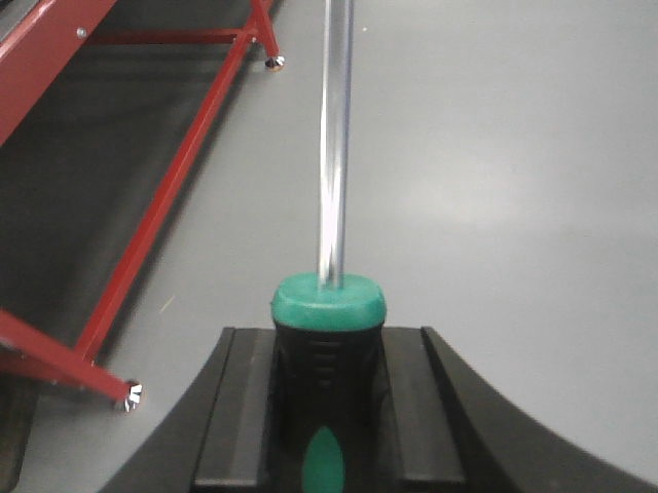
Find the depth of point (94, 169). (Unit: feet)

6.2 feet

What's the camera depth reading for point (421, 23) in feet?

6.8 feet

If I'm looking through this camera, how far away is point (464, 317) in feet?

4.2 feet

Tell me if point (144, 131) is beyond 3 feet from the camera. Reply YES or NO.

YES

From this vantage point, how far off is point (101, 225) in feet?

5.6 feet

the depth at point (366, 113) in feet?

5.9 feet

Work out how far point (128, 65) is from the camera's viewpoint. (Unit: feet)

7.4 feet

Judging from the image, how far is point (464, 317) from point (144, 131) in feet?

4.5 feet

